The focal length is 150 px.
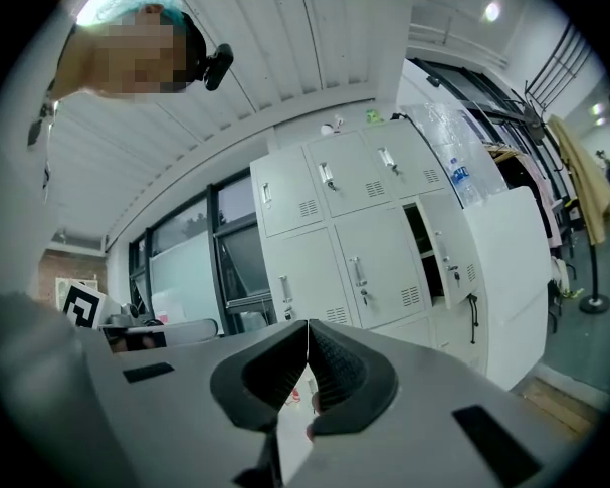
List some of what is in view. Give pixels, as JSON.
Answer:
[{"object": "water bottle", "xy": [466, 181]}]

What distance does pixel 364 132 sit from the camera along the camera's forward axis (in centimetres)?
62.9

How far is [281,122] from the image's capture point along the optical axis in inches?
50.78

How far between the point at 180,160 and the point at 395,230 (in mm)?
2340

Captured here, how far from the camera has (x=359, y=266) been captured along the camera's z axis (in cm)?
54.0

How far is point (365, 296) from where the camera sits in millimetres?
516

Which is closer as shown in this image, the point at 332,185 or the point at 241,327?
the point at 332,185

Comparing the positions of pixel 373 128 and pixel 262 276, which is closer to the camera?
pixel 373 128

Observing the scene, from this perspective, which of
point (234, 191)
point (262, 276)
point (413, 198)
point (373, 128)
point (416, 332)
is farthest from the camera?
point (234, 191)

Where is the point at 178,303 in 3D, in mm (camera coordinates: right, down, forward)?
(-1047, 488, 993)

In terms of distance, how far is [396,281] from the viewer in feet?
1.64

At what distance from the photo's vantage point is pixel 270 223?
25.69 inches

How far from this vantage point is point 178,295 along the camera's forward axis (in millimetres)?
1028

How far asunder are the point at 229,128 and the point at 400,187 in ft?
5.84

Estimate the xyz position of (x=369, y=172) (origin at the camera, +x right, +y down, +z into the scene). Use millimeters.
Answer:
(276, -311, 593)

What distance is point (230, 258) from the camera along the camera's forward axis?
153.5 cm

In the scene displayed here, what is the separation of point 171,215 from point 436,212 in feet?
9.73

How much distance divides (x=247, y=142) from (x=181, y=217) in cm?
145.1
